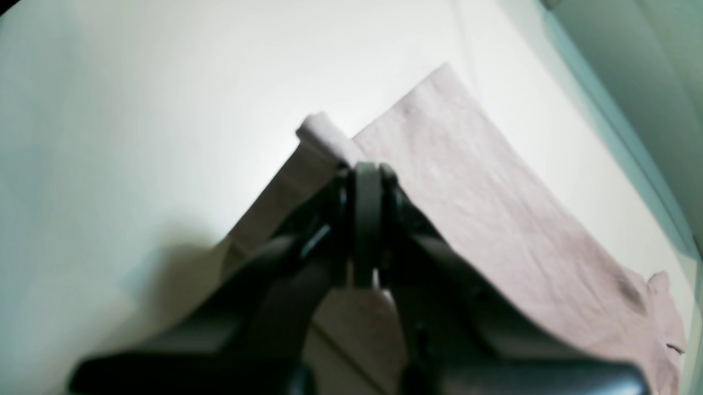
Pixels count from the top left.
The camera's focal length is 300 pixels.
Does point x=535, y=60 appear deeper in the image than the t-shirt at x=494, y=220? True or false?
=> true
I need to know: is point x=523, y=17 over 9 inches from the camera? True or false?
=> true
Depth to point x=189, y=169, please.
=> about 19.3 centimeters
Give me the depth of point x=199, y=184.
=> about 19.3 centimeters
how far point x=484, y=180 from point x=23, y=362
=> about 35.4 centimeters
